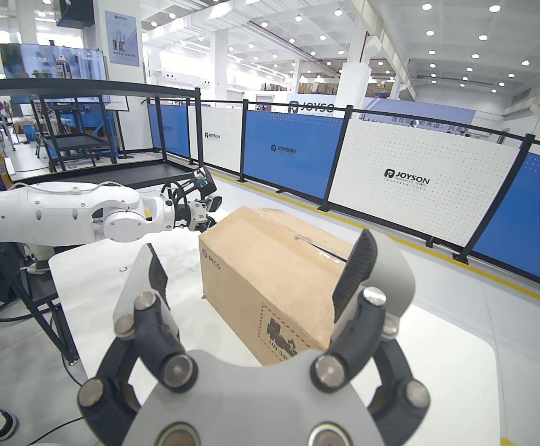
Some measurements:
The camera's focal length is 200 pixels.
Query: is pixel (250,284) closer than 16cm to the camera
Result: no
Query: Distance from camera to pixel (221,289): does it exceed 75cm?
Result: no
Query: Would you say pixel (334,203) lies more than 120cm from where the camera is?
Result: yes
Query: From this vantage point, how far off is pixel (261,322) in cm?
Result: approximately 31.1cm
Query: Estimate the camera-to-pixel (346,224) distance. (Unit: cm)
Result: approximately 227.2cm
